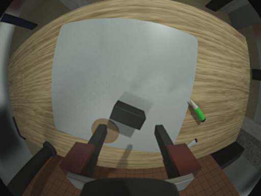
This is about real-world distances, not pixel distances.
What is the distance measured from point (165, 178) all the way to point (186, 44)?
698 mm

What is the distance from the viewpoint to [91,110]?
254 mm

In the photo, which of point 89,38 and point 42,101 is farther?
point 42,101

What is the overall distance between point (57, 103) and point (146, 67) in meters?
0.30

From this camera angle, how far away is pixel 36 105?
0.881 feet

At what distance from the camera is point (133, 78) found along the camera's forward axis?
230 millimetres

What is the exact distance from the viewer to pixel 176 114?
24.6 cm

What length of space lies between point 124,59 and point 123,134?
0.20 meters

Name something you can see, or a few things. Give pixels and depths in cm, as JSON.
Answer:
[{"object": "plug", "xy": [192, 143], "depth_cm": 26.0}, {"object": "coaster", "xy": [110, 130], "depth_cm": 26.0}, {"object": "marker", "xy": [198, 111], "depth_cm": 22.4}, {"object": "block", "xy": [128, 115], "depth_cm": 19.9}]

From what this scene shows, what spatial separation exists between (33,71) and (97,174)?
693 mm

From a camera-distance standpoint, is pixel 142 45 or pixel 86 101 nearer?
pixel 142 45

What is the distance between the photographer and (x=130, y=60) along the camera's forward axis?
22.0 centimetres

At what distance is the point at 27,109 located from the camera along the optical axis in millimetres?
279

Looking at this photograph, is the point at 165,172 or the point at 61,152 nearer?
the point at 61,152

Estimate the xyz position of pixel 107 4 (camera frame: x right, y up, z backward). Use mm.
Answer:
(-71, 285, -182)

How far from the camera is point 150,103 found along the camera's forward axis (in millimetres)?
242

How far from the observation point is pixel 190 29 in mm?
191

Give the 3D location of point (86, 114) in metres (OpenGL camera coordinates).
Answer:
(-0.131, -0.049, -0.258)
